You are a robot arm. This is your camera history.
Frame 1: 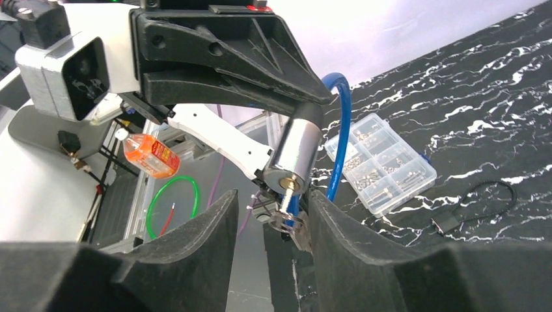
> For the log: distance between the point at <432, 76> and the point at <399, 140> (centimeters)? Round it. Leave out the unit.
23
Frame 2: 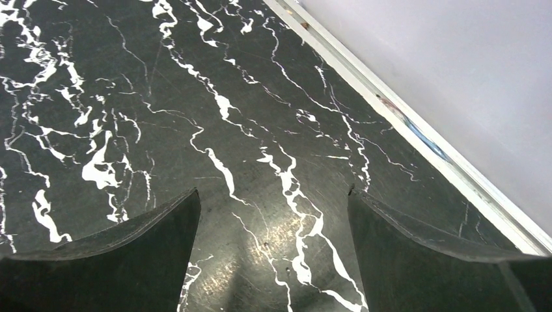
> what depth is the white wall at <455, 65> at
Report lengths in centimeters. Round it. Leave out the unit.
24
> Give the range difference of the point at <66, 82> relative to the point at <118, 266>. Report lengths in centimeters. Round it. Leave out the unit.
22
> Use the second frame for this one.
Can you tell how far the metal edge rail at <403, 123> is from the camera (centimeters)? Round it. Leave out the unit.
26
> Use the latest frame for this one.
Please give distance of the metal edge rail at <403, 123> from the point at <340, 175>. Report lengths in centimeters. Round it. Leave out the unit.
8
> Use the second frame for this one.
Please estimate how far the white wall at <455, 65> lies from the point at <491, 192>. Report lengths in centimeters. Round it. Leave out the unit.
11
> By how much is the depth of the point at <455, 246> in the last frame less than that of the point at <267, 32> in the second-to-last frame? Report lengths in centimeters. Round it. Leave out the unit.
13
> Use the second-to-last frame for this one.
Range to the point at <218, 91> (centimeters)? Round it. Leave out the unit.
20
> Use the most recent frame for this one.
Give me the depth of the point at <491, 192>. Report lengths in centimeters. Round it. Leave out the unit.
23
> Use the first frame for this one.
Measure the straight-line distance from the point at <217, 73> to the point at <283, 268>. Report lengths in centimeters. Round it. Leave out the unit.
46
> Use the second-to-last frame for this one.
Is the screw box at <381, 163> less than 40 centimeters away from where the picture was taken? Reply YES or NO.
NO
